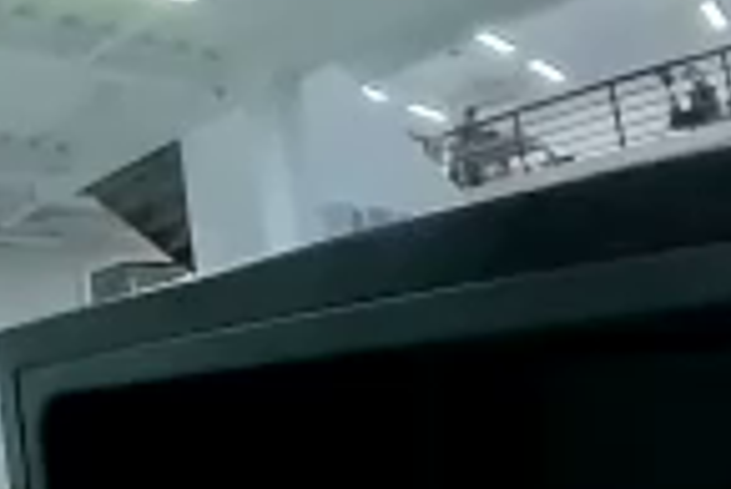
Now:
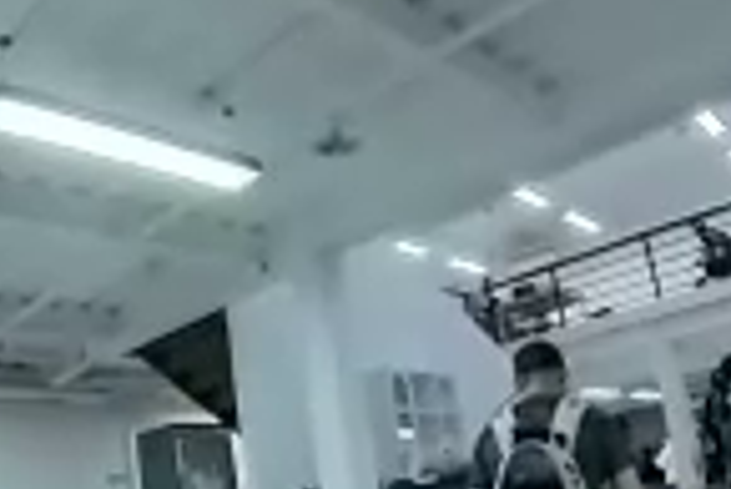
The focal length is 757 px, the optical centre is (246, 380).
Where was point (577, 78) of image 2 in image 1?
out of view
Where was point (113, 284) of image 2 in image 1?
[62, 117]
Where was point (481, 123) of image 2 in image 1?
out of view
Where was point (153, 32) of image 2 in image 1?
out of view
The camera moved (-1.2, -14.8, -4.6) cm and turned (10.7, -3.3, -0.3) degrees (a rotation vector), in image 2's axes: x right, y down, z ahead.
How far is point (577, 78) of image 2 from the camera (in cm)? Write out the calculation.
Match in image 1: out of view, so can't triangulate
Depth by eye: about 309.7 cm
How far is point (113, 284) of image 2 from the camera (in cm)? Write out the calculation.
Match in image 1: (62, 117)
Lens distortion: too large to triangulate
Depth by eye: about 489.8 cm
